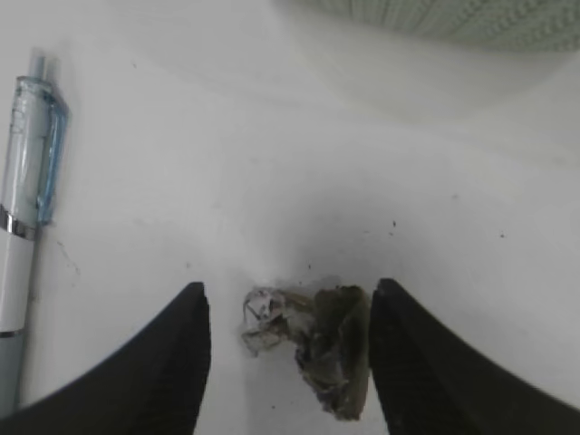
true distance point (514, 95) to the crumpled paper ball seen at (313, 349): 0.103 meters
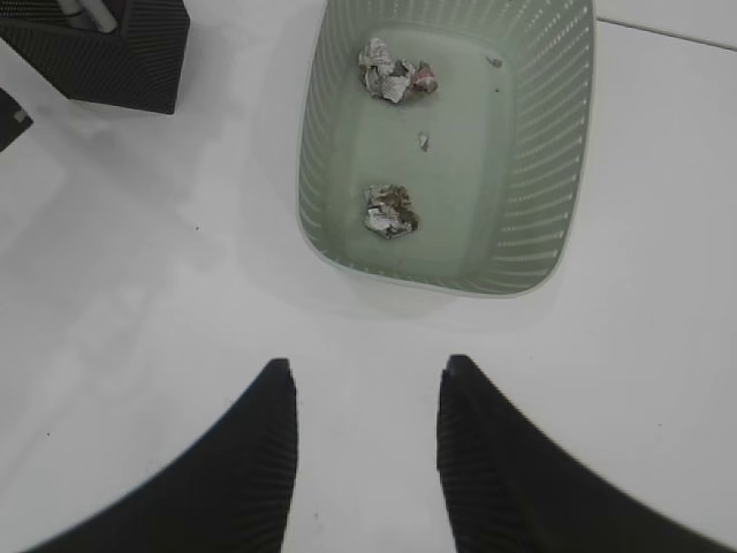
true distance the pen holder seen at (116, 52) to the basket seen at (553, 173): 0.256 meters
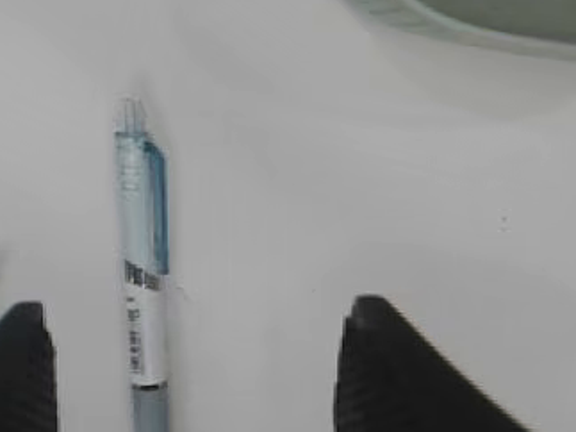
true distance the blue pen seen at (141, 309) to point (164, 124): 0.062 meters
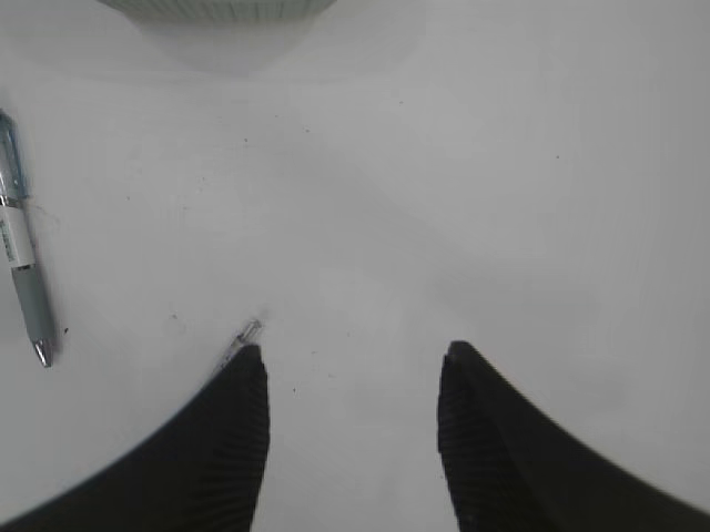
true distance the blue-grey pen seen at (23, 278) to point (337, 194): 0.170 meters
